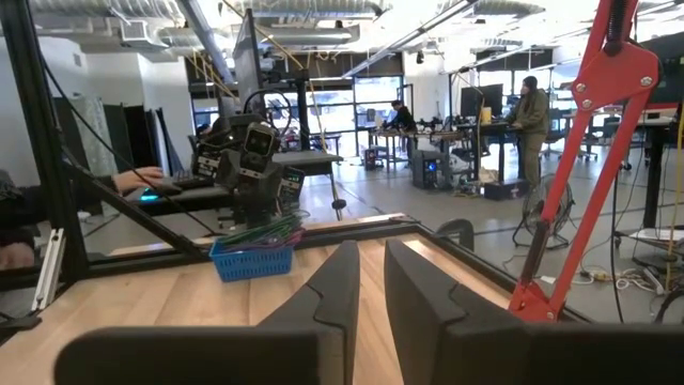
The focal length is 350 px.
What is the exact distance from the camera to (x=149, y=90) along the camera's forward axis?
18.169 feet

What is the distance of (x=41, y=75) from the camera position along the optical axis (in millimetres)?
615

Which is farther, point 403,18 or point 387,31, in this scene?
point 387,31

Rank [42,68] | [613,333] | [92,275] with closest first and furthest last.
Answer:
[613,333]
[42,68]
[92,275]

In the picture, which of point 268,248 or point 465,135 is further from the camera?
point 465,135

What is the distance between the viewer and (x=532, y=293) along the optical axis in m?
0.337

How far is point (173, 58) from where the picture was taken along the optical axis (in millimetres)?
5506

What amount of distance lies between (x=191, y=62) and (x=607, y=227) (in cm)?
597.6

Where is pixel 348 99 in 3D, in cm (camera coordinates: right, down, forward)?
(15.5, -157.2, 570.6)

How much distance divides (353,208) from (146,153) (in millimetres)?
3685

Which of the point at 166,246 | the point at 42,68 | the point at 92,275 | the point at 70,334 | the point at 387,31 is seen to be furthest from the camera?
the point at 387,31

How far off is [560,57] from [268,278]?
251.72 inches

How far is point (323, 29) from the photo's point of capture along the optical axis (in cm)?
528.6

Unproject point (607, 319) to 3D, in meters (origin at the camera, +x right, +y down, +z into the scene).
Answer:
(1.473, 0.679, 1.881)

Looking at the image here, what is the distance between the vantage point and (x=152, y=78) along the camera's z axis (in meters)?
5.519

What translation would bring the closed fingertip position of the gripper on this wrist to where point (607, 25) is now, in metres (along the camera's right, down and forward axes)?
(0.195, -0.149, 0.154)

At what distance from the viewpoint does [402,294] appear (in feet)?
0.273

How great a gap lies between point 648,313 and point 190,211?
7.932 ft

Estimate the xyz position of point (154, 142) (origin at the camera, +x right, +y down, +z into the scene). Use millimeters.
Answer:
(-3049, -868, 5673)

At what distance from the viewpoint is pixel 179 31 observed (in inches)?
198.03

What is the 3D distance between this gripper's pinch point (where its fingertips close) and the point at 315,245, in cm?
68.8

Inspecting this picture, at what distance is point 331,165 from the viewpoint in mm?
1334

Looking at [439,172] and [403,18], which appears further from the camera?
[439,172]

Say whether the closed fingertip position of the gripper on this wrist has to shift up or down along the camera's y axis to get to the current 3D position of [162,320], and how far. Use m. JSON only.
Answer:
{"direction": "down", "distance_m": 0.168}

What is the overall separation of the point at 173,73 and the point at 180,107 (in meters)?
0.546

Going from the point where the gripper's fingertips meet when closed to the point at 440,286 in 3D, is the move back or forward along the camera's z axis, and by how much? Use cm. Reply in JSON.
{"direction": "back", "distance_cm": 3.6}

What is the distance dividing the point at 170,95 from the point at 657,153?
6.078m
